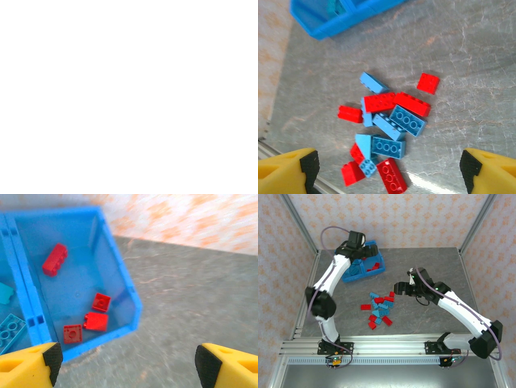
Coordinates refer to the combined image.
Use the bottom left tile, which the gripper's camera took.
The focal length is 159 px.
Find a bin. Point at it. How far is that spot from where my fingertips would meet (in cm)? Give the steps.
Where the fingertips would meet: pixel (129, 350), depth ~ 9.4 cm
Bin: pixel (135, 309), depth ~ 26.1 cm
Forward = object depth - fingertip depth = 26.1 - 9.4 = 16.7 cm
Right of the fingertips ~ 1.2 cm
Down from the fingertips ~ -0.5 cm
Distance = sqrt(forward**2 + right**2 + down**2) = sqrt(16.7**2 + 1.2**2 + (-0.5)**2) = 16.8 cm
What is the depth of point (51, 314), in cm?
31.1
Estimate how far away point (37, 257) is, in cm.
33.1
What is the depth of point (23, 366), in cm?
6.3
